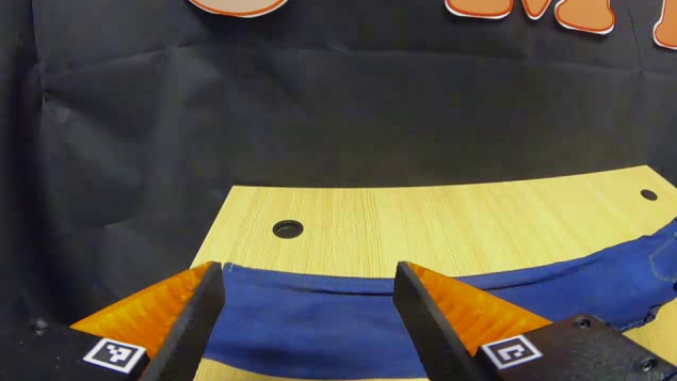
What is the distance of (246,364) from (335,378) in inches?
4.36

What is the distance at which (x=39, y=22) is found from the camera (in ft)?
1.25

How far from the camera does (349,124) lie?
62.8 cm

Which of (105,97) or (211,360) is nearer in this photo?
(211,360)

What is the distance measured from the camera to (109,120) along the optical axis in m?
0.56

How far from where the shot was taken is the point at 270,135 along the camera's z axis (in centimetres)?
64.9

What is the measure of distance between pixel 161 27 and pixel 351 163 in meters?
0.48

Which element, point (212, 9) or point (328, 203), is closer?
point (212, 9)

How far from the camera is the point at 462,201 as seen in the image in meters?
0.69

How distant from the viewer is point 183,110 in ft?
1.96

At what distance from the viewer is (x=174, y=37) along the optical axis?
50.7cm

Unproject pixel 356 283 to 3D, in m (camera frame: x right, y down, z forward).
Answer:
(0.030, 0.163, 0.507)

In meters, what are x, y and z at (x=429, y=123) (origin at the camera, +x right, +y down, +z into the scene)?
(0.175, -0.139, 0.624)

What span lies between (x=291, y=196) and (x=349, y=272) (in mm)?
254

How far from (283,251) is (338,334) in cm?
21.2

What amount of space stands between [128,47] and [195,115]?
8.08 inches

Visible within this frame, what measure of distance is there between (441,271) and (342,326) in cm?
19.6

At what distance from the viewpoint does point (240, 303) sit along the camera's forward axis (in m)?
0.47

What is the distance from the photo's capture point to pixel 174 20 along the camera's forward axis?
48.7 centimetres

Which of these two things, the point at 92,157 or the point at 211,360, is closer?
the point at 211,360

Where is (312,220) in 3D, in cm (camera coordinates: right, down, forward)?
(-4.8, 6.6, 65.6)
